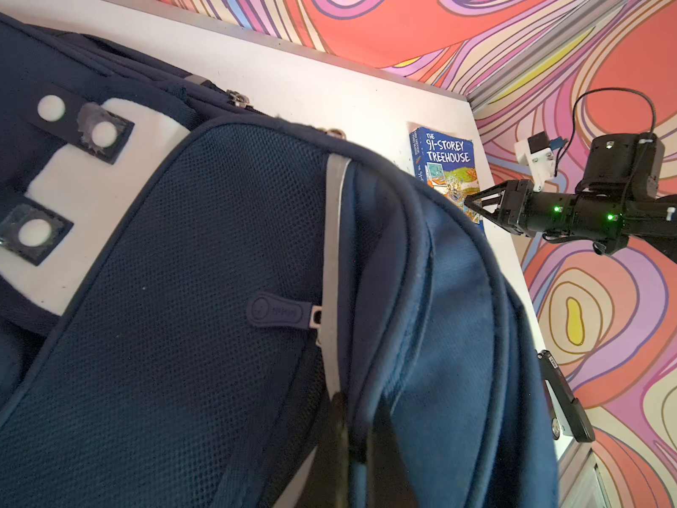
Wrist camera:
| point 55,39 or point 178,63 farther away | Point 178,63. |
| larger camera distance point 127,151 or point 676,18 | Point 676,18. |
| distance from camera to point 57,222 | 183 mm. |
| point 676,18 distance from point 188,179 | 744 mm. |
| nearer to lens (point 89,228 / point 188,179) | Point 188,179. |
| range point 178,63 to point 127,151 | 198 mm. |
